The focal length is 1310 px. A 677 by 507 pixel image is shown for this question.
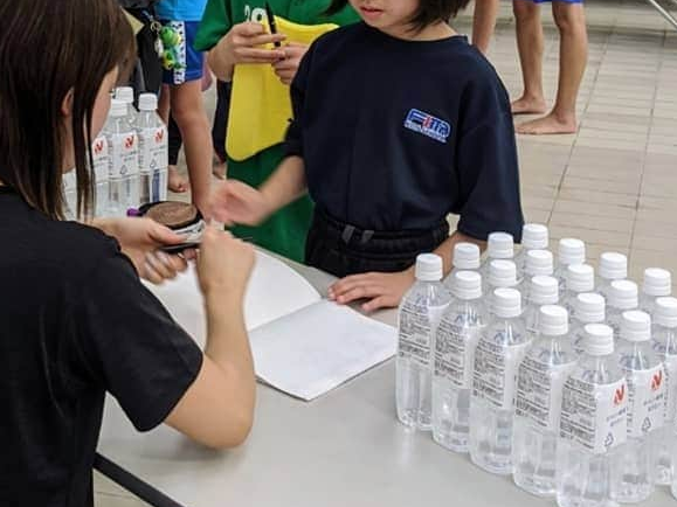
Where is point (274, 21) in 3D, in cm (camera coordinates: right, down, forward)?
(-13, -47, 261)

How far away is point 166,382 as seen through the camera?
1499 mm

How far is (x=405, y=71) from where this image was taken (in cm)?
227

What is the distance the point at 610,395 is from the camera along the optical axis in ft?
5.01

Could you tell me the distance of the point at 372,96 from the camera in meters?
2.29

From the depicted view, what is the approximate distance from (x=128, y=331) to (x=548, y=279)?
0.55 m

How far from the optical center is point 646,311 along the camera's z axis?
1750 mm

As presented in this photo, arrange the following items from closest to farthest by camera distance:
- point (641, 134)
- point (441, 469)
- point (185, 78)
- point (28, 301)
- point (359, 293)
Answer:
point (28, 301) → point (441, 469) → point (359, 293) → point (185, 78) → point (641, 134)

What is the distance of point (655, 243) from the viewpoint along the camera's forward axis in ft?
15.3

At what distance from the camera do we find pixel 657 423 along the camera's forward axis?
1.61 m

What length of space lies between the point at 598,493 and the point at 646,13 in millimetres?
7508

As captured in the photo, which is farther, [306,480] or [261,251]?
[261,251]

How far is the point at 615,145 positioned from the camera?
5.81 metres

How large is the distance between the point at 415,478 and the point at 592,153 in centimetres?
417

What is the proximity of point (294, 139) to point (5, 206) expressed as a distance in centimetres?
107

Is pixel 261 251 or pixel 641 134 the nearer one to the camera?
pixel 261 251

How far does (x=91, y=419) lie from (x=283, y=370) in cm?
42

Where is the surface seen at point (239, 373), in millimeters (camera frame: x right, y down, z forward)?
(-125, 150, 1649)

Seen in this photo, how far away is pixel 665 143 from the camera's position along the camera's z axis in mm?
5867

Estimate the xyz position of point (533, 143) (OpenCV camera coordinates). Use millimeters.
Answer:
(859, -487, 5780)

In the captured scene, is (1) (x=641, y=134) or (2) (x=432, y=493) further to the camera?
(1) (x=641, y=134)

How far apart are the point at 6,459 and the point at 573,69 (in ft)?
15.2

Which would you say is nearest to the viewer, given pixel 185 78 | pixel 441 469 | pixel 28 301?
pixel 28 301
